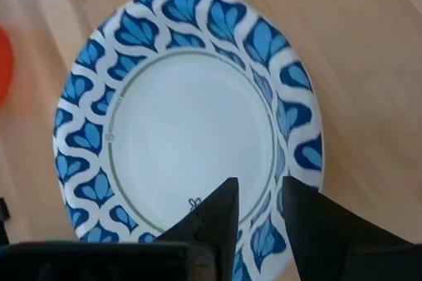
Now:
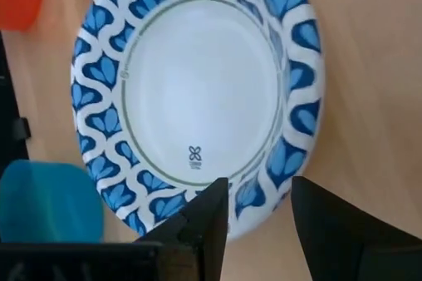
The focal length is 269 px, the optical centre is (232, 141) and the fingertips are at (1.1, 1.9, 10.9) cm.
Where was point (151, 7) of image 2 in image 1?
[130, 69]
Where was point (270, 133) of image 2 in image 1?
[271, 173]
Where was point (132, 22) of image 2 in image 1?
[112, 85]
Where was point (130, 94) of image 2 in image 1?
[118, 156]
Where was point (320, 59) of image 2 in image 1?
[312, 96]
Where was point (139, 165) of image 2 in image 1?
[139, 229]
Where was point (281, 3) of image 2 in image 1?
[264, 50]
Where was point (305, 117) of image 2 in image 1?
[310, 154]
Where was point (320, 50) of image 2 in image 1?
[311, 88]
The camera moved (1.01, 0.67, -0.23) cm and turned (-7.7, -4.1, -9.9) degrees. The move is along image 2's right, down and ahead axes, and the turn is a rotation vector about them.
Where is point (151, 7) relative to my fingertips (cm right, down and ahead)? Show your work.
Match in image 1: (130, 69)
Lens distortion: small
Corrected for the turn = (130, 69) rotated by (7.7, 4.1, 9.9) degrees = (164, 15)
Parallax in x = 164 − 151 = 13 px
Pixels from centre = 164 − 232 = -68 px
Depth = (focal length × move right − pixels from centre × move ahead) ÷ parallax = (269 × 1.01 − (-68) × (-0.23)) ÷ 13 = (271.69 − 15.64) ÷ 13 = 256.05 ÷ 13 = 19.7 cm
Right of the camera = (x − centre x) × depth ÷ focal length = (151 − 232) × 19.7 ÷ 269 = -5.9 cm
Down from the camera = (y − centre y) × depth ÷ focal length = (7 − 141) × 19.7 ÷ 269 = -9.8 cm
Offset = (right, down, depth) − fingertips = (-5.9, -9.8, 19.7) − (1.1, 1.9, 10.9) = (-7.0, -11.7, 8.8) cm
Between the fingers? no
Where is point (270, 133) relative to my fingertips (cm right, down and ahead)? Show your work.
Match in image 1: (271, 173)
Lens distortion: small
Corrected for the turn = (271, 173) rotated by (7.7, 4.1, 9.9) degrees = (287, 145)
Parallax in x = 287 − 270 = 17 px
Pixels from centre = 287 − 232 = 55 px
Depth = (focal length × move right − pixels from centre × move ahead) ÷ parallax = (269 × 1.01 − 55 × (-0.23)) ÷ 17 = (271.69 − (-12.65)) ÷ 17 = 284.34 ÷ 17 = 16.7 cm
Right of the camera = (x − centre x) × depth ÷ focal length = (270 − 232) × 16.7 ÷ 269 = 2.4 cm
Down from the camera = (y − centre y) × depth ÷ focal length = (133 − 141) × 16.7 ÷ 269 = -0.5 cm
Offset = (right, down, depth) − fingertips = (2.4, -0.5, 16.7) − (1.1, 1.9, 10.9) = (1.3, -2.4, 5.8) cm
Between the fingers? no
